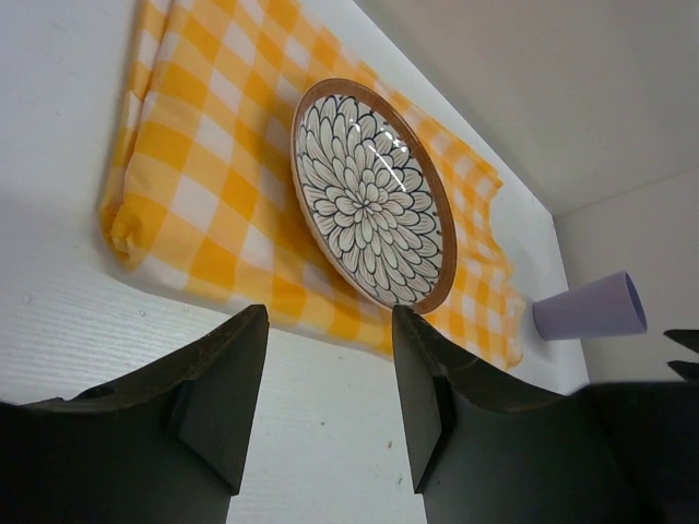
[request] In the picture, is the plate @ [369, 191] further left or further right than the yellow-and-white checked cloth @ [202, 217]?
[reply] Right.
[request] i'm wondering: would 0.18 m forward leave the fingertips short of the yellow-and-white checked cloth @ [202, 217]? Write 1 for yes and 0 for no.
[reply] 0
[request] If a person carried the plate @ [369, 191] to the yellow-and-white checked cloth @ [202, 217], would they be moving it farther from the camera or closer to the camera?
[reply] Closer.
